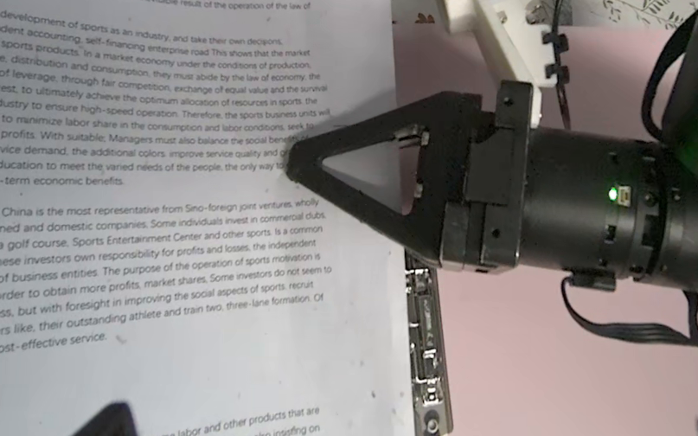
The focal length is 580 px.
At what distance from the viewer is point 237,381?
0.266 metres

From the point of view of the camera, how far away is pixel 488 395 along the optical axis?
323mm

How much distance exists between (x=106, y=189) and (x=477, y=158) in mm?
150

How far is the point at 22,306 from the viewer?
0.234 m

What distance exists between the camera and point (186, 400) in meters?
0.256

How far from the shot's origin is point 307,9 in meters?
0.306

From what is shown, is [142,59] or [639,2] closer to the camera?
[142,59]

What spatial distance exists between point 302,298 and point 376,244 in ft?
0.153

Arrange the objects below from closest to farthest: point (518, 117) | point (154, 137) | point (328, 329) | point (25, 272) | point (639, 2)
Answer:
point (518, 117)
point (25, 272)
point (154, 137)
point (328, 329)
point (639, 2)

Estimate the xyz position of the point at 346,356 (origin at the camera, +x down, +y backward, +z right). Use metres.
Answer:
(0.057, -0.289, 0.001)

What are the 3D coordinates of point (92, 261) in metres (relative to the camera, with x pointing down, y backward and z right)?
(0.013, -0.246, -0.097)

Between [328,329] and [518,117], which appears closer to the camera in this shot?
[518,117]

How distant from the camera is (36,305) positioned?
0.776ft

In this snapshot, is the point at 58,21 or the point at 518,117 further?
the point at 58,21

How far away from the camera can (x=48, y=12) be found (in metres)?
0.248

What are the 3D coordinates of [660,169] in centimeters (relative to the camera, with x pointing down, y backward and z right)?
(-1.8, -21.9, 12.4)

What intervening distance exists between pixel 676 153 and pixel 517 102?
0.200ft

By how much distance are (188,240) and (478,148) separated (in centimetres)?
13.0

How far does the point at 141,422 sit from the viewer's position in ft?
0.813

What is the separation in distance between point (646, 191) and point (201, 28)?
0.210m

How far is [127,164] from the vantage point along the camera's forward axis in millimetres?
256

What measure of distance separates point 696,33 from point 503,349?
0.201 metres

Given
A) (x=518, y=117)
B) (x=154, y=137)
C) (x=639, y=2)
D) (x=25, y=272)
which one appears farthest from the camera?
(x=639, y=2)
